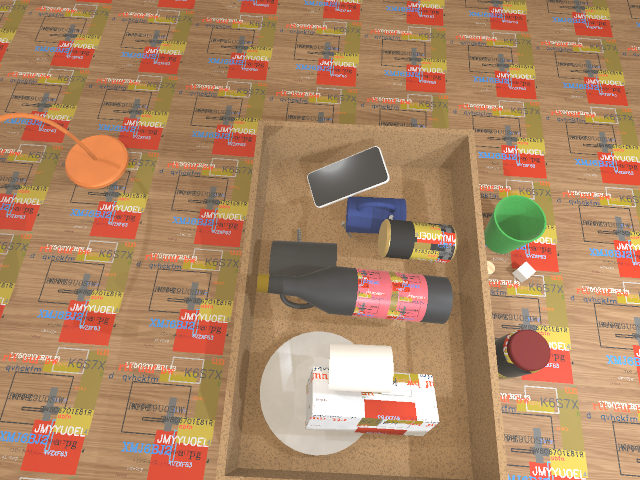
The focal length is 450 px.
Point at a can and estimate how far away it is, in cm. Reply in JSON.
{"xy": [417, 241], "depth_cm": 74.5}
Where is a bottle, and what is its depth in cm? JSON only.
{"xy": [367, 293], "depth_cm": 67.9}
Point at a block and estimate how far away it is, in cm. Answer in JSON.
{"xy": [523, 272], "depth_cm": 83.0}
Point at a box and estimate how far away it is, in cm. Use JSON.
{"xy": [372, 408], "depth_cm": 65.9}
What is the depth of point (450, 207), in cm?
90.2
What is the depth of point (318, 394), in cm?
65.9
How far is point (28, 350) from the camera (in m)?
0.790
